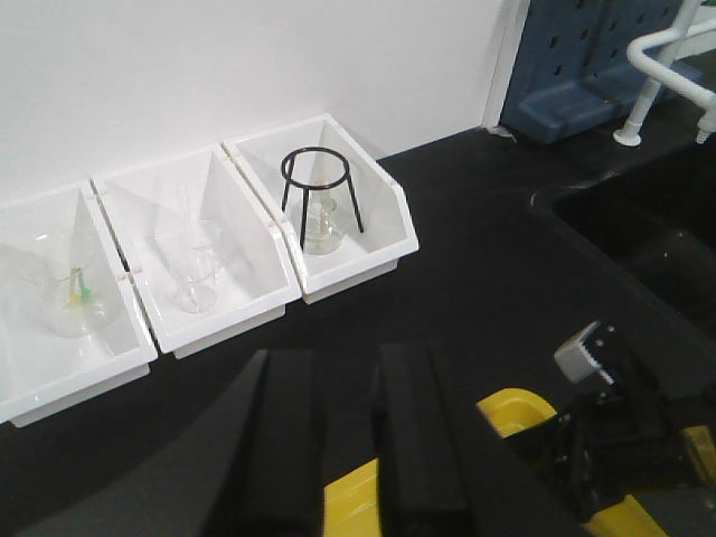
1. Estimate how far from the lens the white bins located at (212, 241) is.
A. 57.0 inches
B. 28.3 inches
B
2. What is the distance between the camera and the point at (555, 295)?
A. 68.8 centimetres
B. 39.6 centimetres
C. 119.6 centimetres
A
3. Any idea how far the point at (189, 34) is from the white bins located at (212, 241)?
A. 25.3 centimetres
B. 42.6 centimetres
A
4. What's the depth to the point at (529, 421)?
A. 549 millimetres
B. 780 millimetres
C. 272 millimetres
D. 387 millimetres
A
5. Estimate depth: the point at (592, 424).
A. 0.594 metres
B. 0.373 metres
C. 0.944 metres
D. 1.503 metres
B
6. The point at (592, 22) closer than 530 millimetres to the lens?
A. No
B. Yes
A
